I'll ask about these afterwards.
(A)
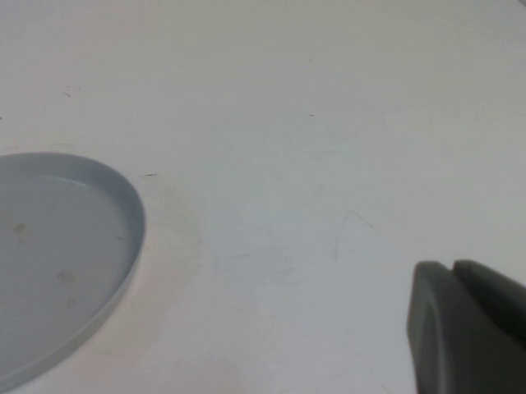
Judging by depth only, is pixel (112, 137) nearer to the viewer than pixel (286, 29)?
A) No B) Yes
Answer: B
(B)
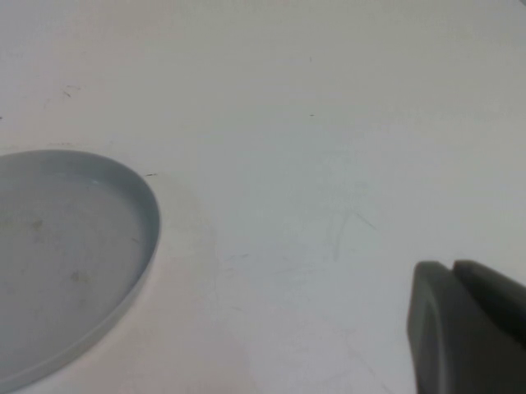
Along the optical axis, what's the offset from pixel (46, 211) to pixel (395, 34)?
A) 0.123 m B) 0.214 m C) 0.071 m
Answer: B
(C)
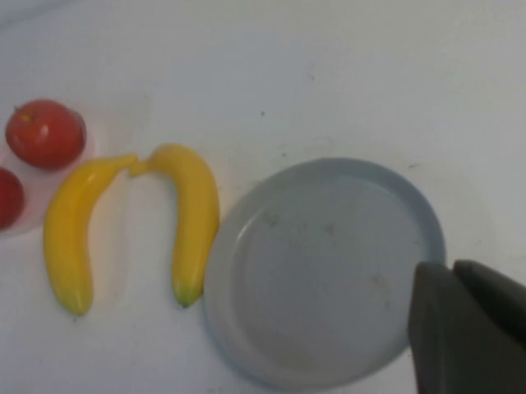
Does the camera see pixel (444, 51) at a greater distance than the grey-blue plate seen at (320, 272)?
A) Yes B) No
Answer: A
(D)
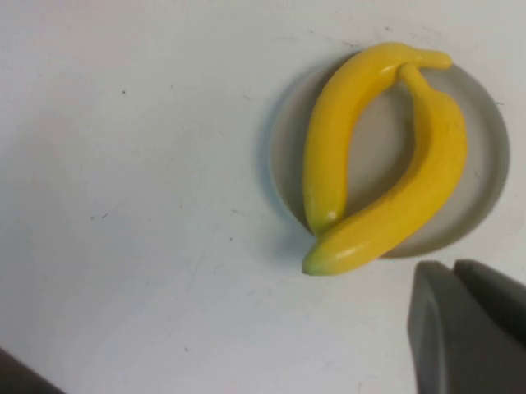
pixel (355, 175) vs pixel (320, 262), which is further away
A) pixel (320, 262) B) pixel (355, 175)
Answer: B
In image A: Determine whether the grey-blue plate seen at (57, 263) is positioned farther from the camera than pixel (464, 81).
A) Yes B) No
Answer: B
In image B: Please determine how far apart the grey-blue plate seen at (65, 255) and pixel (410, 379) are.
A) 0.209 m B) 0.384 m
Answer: A
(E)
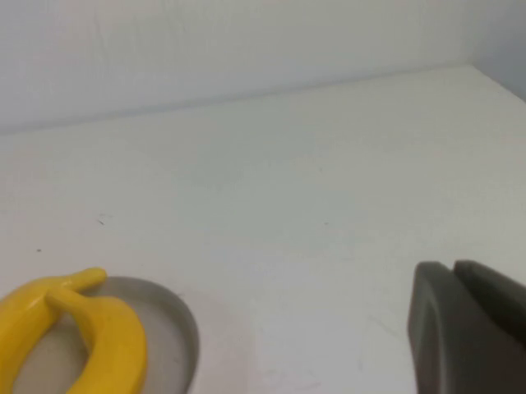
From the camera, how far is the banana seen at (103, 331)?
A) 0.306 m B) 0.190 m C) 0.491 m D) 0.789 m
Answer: A
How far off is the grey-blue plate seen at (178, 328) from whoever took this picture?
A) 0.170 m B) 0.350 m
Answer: B
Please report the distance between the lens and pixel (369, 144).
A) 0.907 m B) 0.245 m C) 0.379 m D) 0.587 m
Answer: D
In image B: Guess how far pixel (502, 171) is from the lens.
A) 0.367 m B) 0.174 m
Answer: A
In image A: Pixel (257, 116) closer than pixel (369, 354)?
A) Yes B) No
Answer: B
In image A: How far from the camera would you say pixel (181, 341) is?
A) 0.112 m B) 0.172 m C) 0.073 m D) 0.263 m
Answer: D
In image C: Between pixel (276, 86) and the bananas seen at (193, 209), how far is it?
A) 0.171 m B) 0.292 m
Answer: A
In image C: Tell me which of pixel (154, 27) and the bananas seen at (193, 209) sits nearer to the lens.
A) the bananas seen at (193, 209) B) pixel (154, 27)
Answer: A
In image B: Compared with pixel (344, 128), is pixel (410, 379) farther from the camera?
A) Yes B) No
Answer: B
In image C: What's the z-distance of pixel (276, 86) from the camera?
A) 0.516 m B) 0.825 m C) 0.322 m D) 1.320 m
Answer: A
